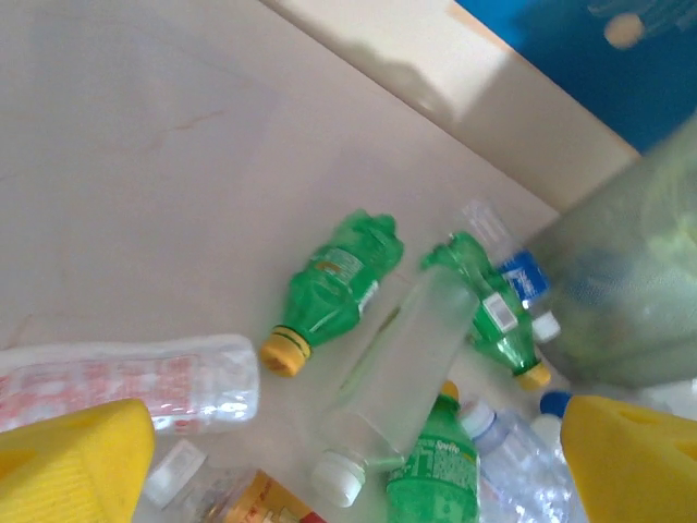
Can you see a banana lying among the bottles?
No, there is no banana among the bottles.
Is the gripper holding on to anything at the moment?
No, the yellow fingers are open with nothing gripped between them.
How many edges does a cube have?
Twelve edges
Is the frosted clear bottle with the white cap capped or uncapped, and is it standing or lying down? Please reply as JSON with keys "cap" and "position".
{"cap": "capped", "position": "lying down"}
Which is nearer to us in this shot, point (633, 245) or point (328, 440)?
point (328, 440)
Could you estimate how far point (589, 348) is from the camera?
0.435 m
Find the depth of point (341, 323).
0.299 m
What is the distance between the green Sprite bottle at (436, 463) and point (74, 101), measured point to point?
0.379 m
